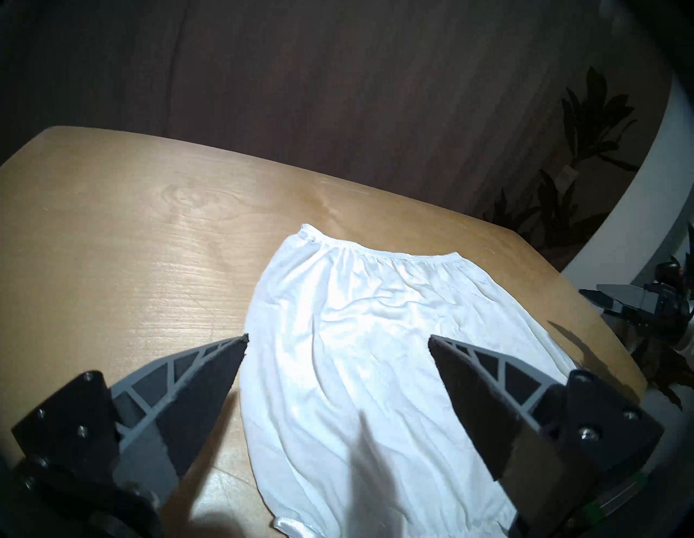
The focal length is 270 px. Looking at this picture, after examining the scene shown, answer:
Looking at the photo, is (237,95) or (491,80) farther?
(491,80)

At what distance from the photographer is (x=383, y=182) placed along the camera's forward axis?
1.19m

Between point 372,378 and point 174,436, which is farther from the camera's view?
point 372,378

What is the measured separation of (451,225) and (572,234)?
1023 millimetres

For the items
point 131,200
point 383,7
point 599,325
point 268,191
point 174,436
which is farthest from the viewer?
point 383,7

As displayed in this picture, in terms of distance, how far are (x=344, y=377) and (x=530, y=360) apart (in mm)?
256

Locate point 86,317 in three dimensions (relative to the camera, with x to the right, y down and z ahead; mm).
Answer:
(-173, 34, 148)

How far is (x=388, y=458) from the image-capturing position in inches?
6.18

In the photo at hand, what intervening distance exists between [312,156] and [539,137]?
3.850ft

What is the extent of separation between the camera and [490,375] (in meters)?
0.07

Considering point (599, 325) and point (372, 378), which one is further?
point (599, 325)

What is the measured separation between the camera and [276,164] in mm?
465

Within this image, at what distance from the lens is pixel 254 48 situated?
0.73 metres

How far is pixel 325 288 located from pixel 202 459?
16.7 cm

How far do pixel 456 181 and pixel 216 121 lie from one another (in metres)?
1.09

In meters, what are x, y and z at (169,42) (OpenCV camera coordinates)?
(-0.526, -0.683, 0.627)

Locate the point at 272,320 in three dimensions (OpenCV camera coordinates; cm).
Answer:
(-5.6, 4.2, 20.6)

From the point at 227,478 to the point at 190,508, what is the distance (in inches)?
0.97

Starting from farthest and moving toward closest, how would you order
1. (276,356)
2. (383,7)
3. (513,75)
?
(513,75), (383,7), (276,356)

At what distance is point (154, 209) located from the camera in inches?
9.99

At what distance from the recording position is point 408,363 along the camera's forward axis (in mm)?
227

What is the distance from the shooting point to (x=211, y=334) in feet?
0.59

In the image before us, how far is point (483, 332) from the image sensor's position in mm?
302
